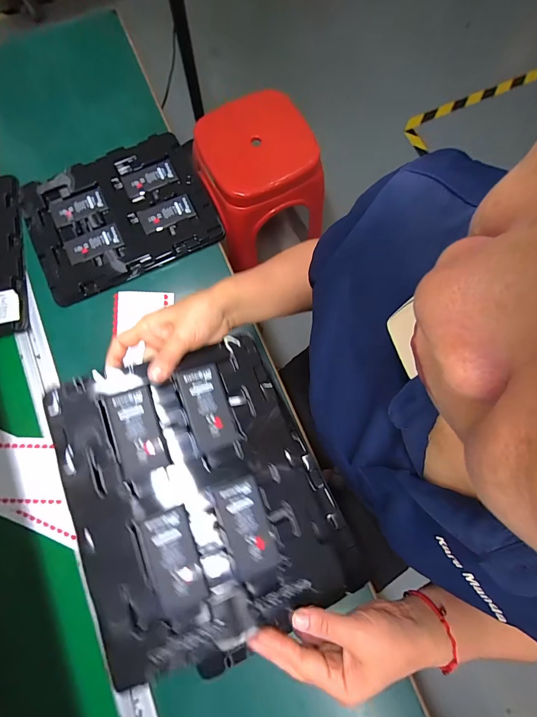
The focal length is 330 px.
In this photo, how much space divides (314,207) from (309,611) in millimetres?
955

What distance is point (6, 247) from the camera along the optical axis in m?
0.526

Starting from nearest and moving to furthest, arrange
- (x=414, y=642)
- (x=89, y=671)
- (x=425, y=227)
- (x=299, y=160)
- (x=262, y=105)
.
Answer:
(x=425, y=227) < (x=414, y=642) < (x=89, y=671) < (x=262, y=105) < (x=299, y=160)

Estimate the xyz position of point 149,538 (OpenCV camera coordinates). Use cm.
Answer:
(-11.0, 16.7, 31.1)

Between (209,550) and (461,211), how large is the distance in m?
0.347

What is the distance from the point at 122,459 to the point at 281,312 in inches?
9.79

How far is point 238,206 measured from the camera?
88.9cm

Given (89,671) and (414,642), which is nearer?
(414,642)

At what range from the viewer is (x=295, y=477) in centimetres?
34.5

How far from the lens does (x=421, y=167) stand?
0.234 m

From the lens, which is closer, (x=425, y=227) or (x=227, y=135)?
(x=425, y=227)

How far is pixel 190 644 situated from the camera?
0.290m

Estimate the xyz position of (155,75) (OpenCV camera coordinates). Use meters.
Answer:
(-0.331, -0.827, 0.979)

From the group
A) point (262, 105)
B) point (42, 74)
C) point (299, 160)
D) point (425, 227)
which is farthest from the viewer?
point (299, 160)

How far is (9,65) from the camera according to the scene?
0.609 metres

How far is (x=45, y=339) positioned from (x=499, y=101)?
1.956 metres

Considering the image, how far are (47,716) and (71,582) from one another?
0.233 metres

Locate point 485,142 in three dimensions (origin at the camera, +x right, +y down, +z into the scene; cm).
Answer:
(101.5, -100.7, 156.3)

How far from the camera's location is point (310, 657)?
0.944ft

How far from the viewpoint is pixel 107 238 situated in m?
0.525

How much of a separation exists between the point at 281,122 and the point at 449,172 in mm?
810

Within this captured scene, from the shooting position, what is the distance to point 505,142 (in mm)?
1593

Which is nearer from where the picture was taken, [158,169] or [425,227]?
[425,227]
